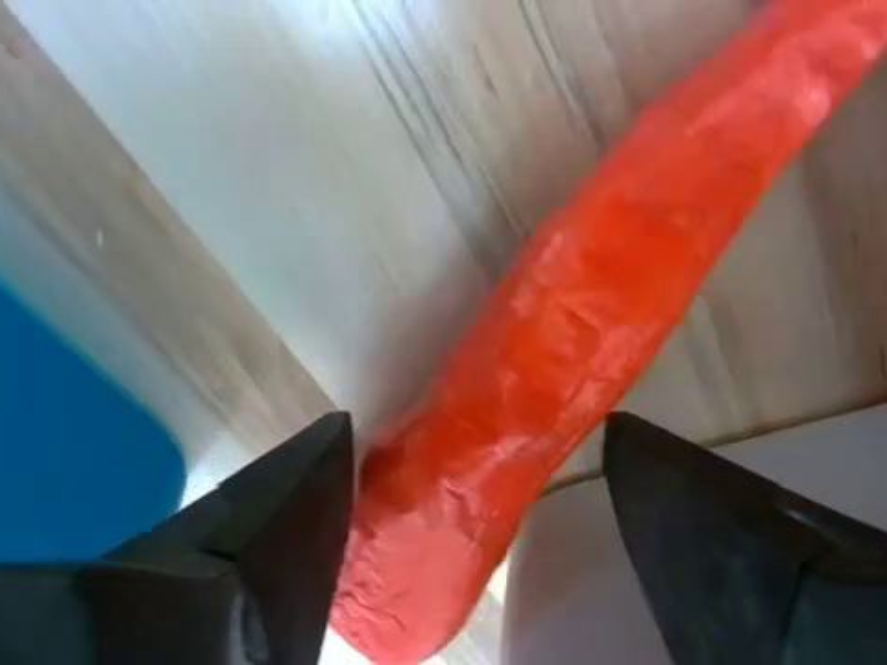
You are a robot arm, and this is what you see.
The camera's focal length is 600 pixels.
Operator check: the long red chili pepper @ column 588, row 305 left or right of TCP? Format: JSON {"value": "right"}
